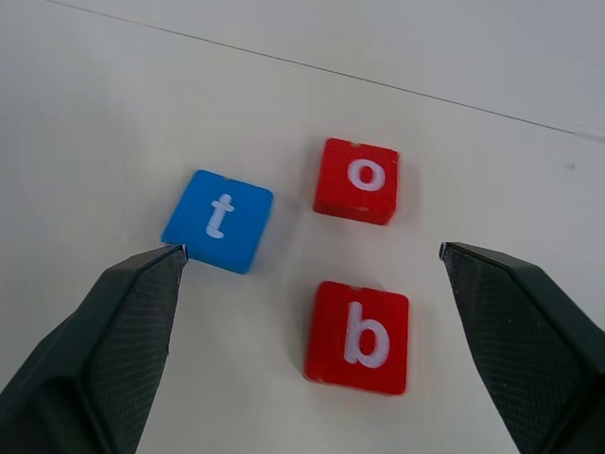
| nearest to cam (pixel (300,202)|pixel (509,371)) | Pixel (509,371). |
| depth excess of pixel (227,281) over pixel (500,291) | 54 mm. |
| pixel (155,364) camera distance | 81 mm. |
| estimated depth of pixel (388,166) | 147 mm. |
| camera depth of pixel (343,339) | 115 mm. |
